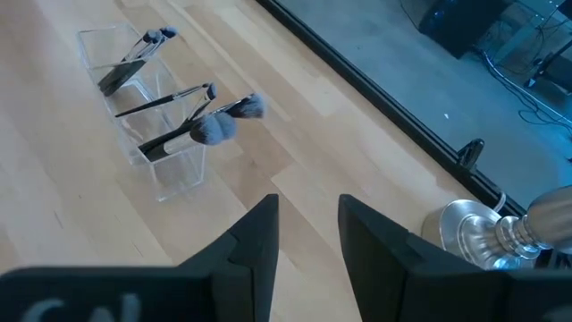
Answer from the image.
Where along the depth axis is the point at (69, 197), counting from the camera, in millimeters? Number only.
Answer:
292
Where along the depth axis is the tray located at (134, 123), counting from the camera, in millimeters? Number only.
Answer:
355
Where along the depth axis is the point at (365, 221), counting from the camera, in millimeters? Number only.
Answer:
81
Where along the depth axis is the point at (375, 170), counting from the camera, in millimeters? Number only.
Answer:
417
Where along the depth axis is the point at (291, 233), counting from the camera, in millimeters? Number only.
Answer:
333
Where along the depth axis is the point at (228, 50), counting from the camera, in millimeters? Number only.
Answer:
473
